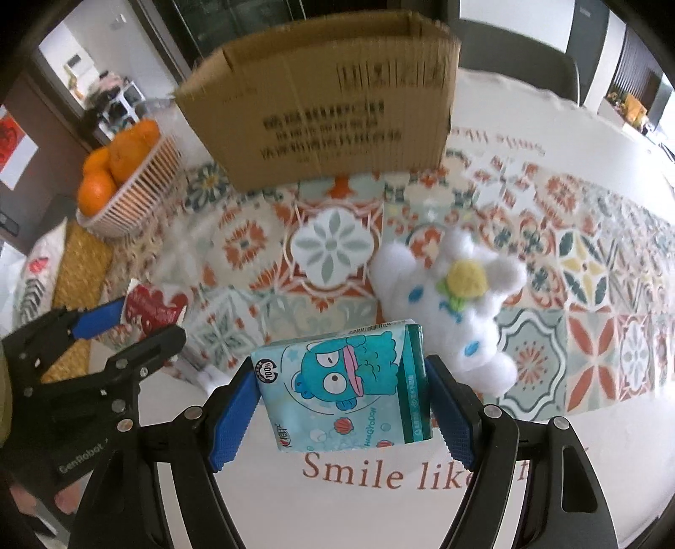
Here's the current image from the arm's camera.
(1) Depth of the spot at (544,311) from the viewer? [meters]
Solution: 0.183 meters
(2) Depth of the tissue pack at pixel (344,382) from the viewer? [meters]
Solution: 0.097 meters
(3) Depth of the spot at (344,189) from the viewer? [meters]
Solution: 0.256 meters
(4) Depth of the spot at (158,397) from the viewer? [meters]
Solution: 0.213 meters
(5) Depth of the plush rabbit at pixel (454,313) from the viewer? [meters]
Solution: 0.147 meters
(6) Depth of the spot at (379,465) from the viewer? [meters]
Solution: 0.168 meters
